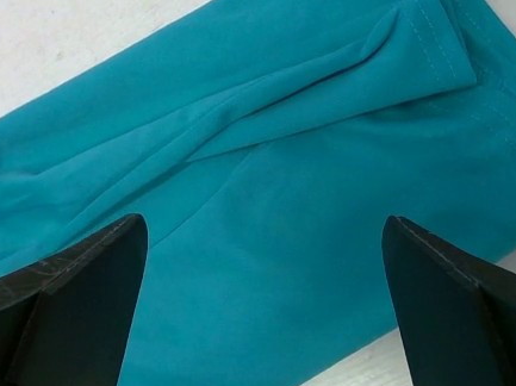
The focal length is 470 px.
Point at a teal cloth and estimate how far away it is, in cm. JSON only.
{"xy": [350, 91], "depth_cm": 22.0}
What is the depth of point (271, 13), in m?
0.250
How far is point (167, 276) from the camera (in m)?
0.255
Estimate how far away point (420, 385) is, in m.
0.111
